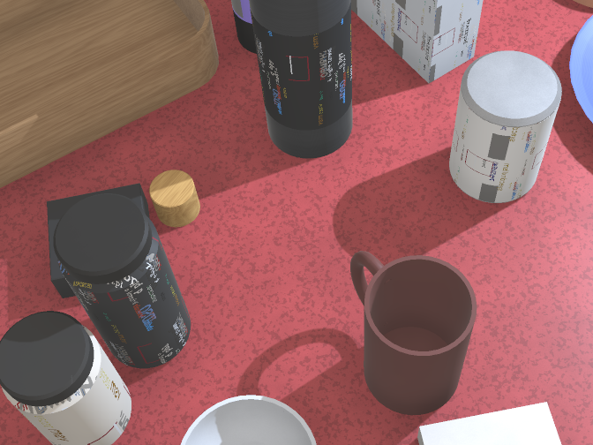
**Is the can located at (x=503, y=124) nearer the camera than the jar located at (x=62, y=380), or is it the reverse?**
jar

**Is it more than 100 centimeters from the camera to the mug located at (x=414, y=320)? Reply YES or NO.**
NO.

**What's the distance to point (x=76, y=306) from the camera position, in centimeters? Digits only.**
68.5

